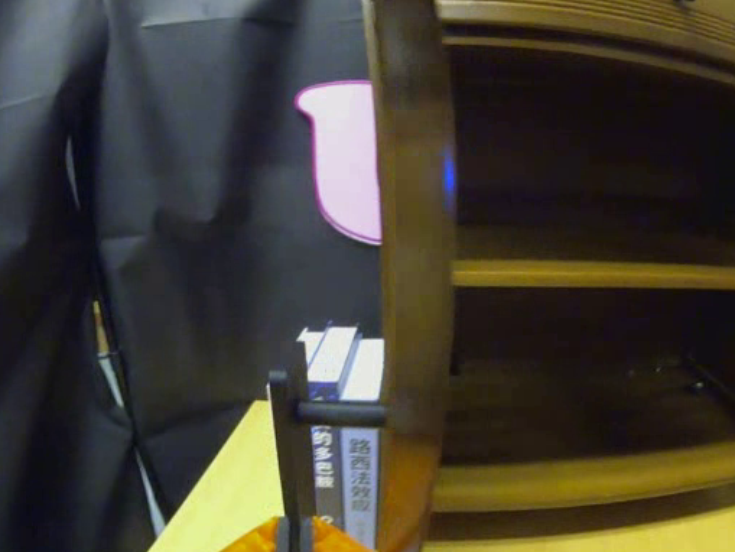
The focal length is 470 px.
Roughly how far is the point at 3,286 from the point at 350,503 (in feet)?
1.555

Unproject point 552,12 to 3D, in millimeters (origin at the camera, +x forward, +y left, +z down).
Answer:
(279, -148, -229)

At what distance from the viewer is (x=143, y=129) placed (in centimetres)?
56.9

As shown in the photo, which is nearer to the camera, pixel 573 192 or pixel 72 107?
pixel 72 107

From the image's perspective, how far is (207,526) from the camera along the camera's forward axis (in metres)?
0.479

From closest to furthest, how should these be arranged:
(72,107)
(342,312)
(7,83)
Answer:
(7,83) → (72,107) → (342,312)

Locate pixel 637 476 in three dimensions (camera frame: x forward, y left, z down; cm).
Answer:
(42.4, -32.5, 25.1)

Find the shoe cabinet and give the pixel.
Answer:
(621, 5)

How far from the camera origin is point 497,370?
71.6cm

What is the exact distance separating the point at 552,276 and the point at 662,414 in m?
0.399

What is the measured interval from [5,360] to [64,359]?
102 millimetres

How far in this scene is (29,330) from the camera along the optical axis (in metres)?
0.442

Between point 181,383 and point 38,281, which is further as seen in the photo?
point 181,383

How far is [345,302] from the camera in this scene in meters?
0.744

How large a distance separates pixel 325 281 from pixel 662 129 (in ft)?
1.997

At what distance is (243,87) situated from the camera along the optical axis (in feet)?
2.051

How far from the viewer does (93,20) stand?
473mm

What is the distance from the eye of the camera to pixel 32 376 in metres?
0.450
